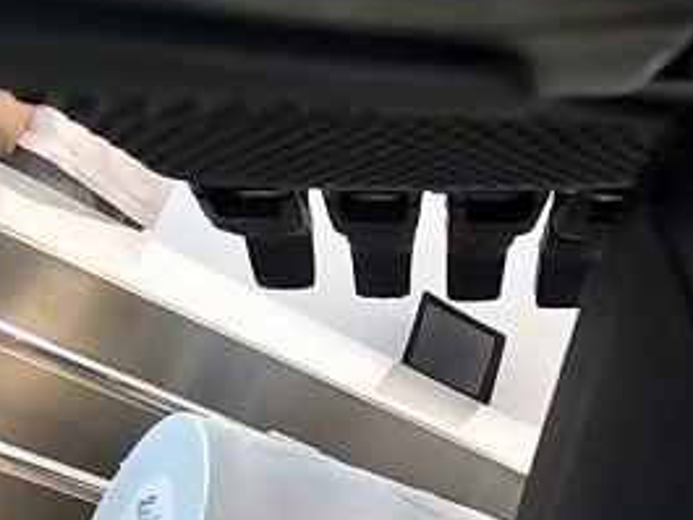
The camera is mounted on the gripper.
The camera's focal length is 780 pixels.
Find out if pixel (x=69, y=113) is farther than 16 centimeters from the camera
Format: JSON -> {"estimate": false}
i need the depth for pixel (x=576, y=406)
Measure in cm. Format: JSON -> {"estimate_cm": 5.8}
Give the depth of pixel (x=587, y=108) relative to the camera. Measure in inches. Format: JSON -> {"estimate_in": 2.3}
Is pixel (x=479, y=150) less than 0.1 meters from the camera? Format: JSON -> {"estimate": true}
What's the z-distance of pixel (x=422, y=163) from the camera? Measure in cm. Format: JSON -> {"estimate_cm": 7.7}
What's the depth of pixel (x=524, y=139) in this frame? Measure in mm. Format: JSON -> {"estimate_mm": 67}
